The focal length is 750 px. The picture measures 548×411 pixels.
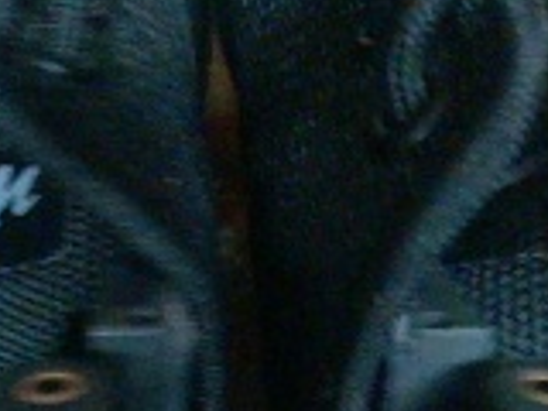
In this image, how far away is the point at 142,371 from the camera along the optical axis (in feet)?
0.265

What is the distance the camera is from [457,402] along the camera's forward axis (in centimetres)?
8.1

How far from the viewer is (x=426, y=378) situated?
8.1 cm

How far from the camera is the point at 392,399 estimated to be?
0.081m
